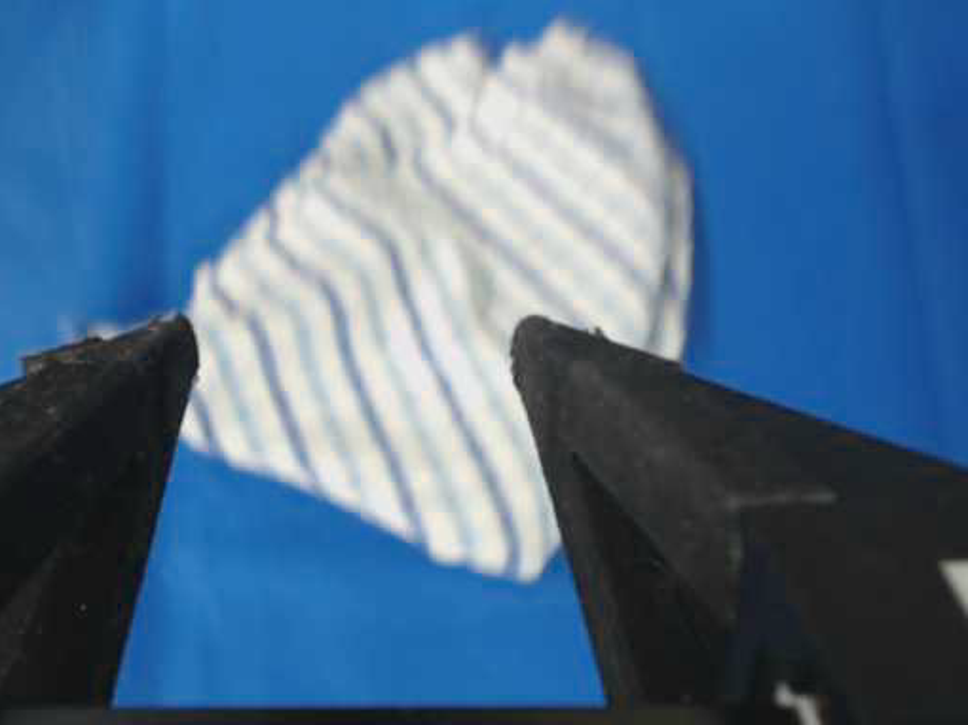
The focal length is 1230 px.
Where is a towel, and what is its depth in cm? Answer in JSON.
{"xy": [458, 289], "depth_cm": 42.4}
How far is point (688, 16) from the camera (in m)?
0.473
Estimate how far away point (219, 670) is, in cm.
40.2
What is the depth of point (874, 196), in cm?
45.0
